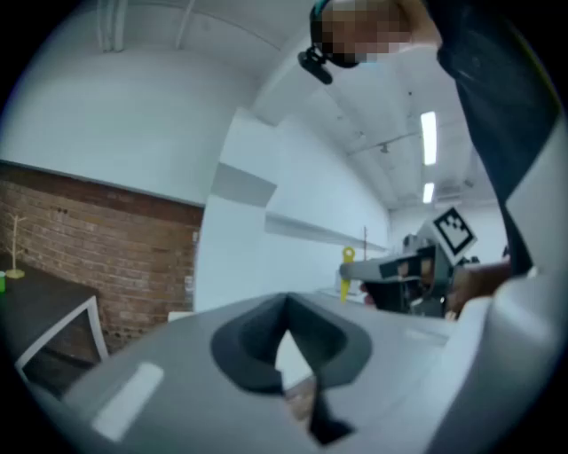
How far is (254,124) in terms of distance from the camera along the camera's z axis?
79.4 cm

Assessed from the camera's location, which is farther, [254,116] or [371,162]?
[371,162]

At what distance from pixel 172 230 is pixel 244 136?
0.772m

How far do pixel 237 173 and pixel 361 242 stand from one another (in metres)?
2.333

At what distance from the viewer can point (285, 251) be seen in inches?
49.79

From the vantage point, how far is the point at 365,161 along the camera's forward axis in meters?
2.405

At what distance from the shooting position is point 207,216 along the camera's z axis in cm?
71.4

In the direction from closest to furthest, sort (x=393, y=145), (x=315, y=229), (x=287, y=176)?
(x=287, y=176) < (x=315, y=229) < (x=393, y=145)

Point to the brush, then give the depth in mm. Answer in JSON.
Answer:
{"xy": [344, 288], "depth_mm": 166}

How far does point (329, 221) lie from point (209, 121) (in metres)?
1.525

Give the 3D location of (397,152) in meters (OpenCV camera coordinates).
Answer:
(2.216, -1.469, 1.998)

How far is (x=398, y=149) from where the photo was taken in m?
1.907

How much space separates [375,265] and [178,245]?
3.301 feet

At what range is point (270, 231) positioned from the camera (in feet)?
3.886

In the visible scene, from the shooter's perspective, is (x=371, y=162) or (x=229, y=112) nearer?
(x=229, y=112)

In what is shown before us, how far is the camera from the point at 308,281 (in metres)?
1.405

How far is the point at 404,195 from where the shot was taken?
10.659 ft

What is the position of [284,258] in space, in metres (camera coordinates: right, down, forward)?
(-0.012, 0.305, 1.247)
